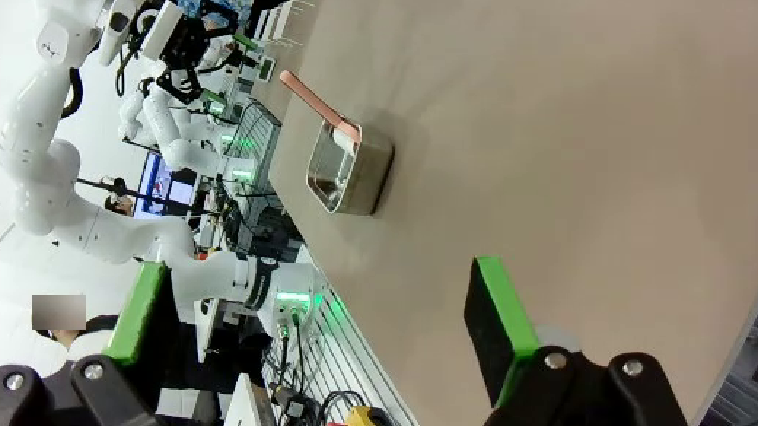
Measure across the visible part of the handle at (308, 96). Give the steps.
Real size ≈ 14.7 cm
Opposite edges: (281, 72), (359, 140)
Apparent size = √((359 - 281)² + (140 - 72)²) = 103 px
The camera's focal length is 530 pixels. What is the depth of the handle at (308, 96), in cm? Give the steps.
Depth = focal length · real size / apparent size = 530 · 14.7 / 103 = 75.6 cm
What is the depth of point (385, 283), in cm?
62.2
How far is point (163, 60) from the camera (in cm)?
69.3
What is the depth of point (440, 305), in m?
0.507
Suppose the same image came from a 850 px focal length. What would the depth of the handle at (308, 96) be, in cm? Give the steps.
Depth = focal length · real size / apparent size = 850 · 14.7 / 103 = 121.3 cm
